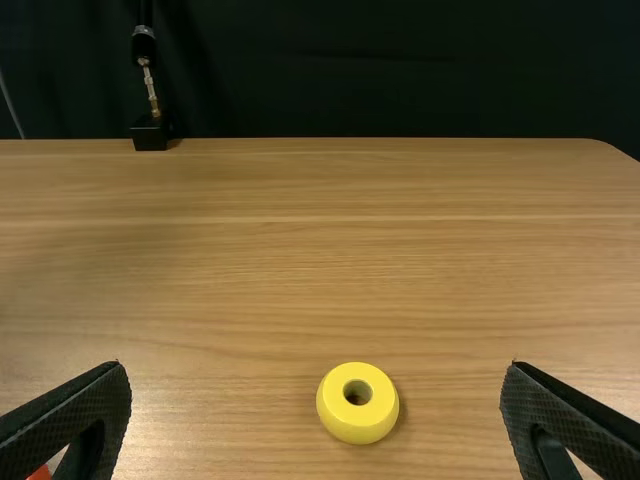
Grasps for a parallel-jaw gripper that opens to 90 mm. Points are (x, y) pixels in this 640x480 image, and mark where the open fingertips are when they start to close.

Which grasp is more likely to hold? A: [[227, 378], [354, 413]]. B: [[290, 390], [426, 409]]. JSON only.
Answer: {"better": "B", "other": "finger_hits_object"}

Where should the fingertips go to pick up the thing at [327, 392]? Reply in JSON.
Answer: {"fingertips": [[299, 400], [415, 421]]}

